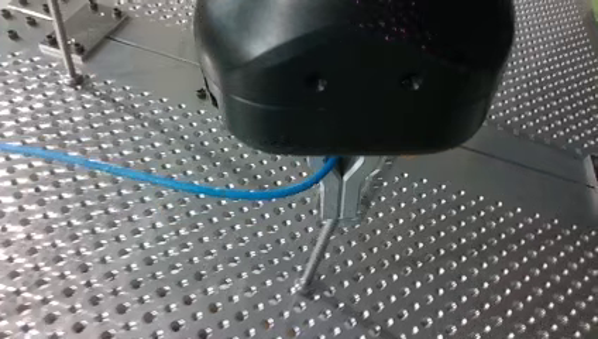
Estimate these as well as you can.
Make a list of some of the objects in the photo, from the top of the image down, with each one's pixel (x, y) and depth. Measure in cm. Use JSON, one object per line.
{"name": "metal plate", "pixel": [86, 28], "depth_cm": 48.4}
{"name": "metal plate", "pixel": [546, 93], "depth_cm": 58.3}

